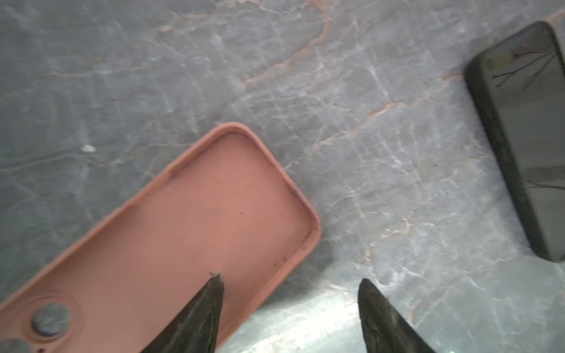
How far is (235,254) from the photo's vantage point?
10.1cm

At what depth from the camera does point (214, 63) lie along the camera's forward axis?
0.339 ft

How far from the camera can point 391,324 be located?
0.204ft

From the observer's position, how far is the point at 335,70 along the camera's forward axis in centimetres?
11.7

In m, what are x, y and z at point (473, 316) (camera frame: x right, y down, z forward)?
(0.124, 0.090, 0.133)

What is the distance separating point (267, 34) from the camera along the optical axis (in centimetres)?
10.9

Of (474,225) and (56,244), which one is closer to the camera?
(56,244)

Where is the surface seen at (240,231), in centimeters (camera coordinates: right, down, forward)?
(-2.5, 2.8, 10.2)

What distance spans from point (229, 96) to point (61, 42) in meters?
0.076

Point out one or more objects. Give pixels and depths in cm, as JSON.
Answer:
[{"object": "pink case", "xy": [189, 232], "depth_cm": 9.7}]

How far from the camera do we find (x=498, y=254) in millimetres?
138

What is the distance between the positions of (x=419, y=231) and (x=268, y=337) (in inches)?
4.24

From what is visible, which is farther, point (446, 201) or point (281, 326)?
point (446, 201)

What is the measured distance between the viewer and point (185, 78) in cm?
10.0

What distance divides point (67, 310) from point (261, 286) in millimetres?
85

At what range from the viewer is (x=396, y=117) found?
12.4 centimetres

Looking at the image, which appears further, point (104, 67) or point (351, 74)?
point (351, 74)
